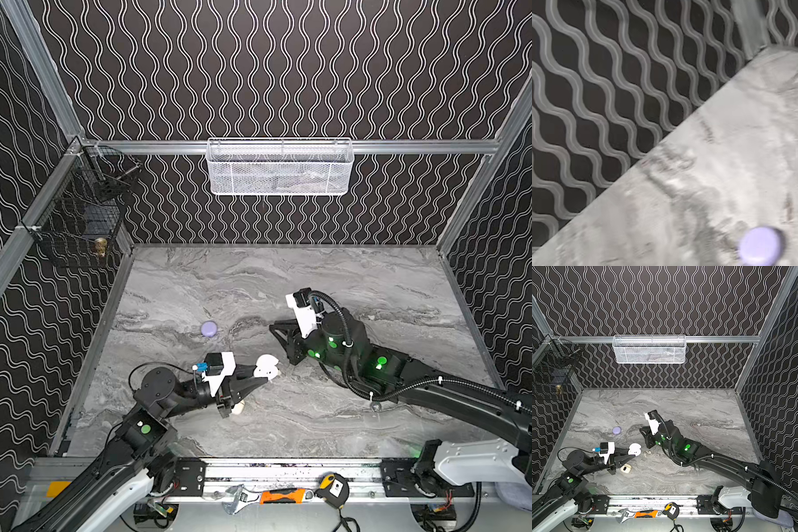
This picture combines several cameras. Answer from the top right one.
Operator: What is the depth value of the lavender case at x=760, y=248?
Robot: about 38.4 cm
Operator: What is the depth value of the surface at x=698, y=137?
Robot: about 63.1 cm
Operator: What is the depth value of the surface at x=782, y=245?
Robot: about 39.5 cm
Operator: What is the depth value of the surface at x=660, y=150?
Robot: about 64.5 cm
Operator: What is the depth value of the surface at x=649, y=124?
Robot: about 73.2 cm
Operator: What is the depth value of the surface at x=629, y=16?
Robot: about 66.5 cm
